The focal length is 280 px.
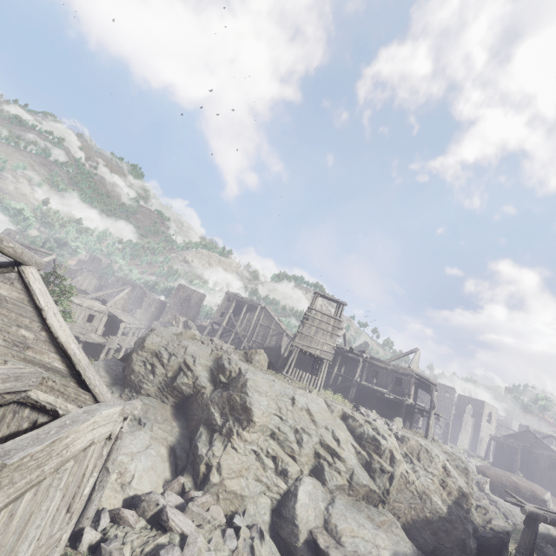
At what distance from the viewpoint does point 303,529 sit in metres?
11.9

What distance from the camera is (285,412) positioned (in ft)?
51.8

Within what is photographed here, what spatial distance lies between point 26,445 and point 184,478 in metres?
10.5

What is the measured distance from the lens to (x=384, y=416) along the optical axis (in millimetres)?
27047

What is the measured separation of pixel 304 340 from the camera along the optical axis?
25000 mm

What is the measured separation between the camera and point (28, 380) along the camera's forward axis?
7137mm

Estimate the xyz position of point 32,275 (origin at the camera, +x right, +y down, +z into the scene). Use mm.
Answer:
(-7400, -65, 8383)

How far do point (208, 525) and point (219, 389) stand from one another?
21.5 ft

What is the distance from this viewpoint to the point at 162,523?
32.3 ft

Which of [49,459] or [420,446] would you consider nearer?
[49,459]

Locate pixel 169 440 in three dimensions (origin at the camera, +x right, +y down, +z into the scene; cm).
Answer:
(-572, 857, 1471)

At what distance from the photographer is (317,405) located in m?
17.7

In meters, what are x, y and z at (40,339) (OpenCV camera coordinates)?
(-6.83, 1.76, 7.99)

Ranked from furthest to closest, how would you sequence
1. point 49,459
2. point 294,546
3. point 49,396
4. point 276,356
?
point 276,356 > point 294,546 > point 49,396 > point 49,459

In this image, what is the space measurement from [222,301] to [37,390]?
39768 mm

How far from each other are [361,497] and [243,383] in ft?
29.8

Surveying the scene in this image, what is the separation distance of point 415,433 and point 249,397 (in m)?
17.7

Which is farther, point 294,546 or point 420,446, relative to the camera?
point 420,446

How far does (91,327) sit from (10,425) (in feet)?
81.8

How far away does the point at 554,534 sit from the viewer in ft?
88.4

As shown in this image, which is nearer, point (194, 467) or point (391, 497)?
point (194, 467)

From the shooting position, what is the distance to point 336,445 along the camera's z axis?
15633 mm

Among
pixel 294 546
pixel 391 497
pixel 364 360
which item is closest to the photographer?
pixel 294 546
